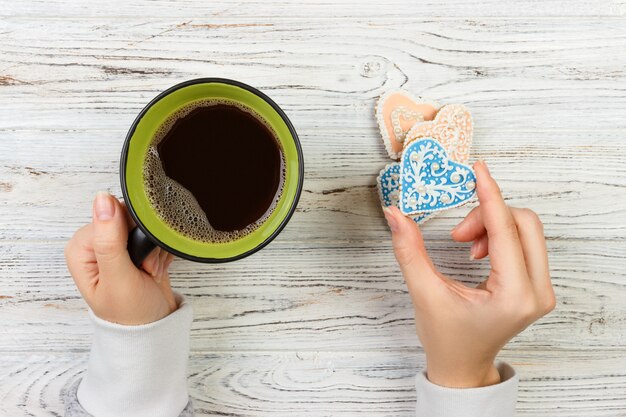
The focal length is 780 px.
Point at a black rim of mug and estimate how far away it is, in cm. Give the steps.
Position in the image: (126, 157)
Opposite edges: (124, 199), (298, 139)
Span in the image = √((298 - 124)² + (199 - 139)²) = 184 px
Physical span ≈ 11.1 cm
Depth = focal length · physical span / span in the image = 780 · 11.1 / 184 = 47.1 cm
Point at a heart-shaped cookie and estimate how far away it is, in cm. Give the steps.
Position in the image: (432, 179)
Opposite edges: (401, 160), (468, 199)
Span in the image = √((468 - 401)² + (199 - 160)²) = 78 px
Physical span ≈ 5.5 cm
Depth = focal length · physical span / span in the image = 780 · 5.5 / 78 = 55.0 cm
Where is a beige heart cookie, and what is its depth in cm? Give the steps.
Position in the image: (401, 117)
Opposite edges: (385, 148), (416, 97)
Span in the image = √((416 - 385)² + (148 - 97)²) = 60 px
Physical span ≈ 4.4 cm
Depth = focal length · physical span / span in the image = 780 · 4.4 / 60 = 57.2 cm
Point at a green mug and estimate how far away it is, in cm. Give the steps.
Position in the image: (138, 194)
Opposite edges: (130, 256), (268, 98)
Span in the image = √((268 - 130)² + (256 - 98)²) = 210 px
Physical span ≈ 13.2 cm
Depth = focal length · physical span / span in the image = 780 · 13.2 / 210 = 49.0 cm
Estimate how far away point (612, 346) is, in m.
0.594
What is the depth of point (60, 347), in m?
0.585
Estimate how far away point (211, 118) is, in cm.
50.9
